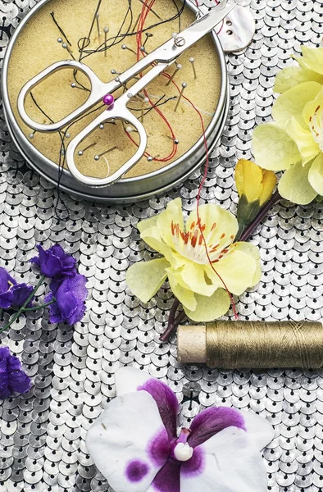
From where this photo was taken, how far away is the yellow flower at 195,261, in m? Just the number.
0.388

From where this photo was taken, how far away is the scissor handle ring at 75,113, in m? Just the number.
0.386

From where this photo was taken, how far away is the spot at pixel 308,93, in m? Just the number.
0.392

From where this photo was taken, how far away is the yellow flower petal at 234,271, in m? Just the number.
0.387

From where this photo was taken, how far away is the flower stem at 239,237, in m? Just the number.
0.399

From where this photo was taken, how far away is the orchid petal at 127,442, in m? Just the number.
0.385

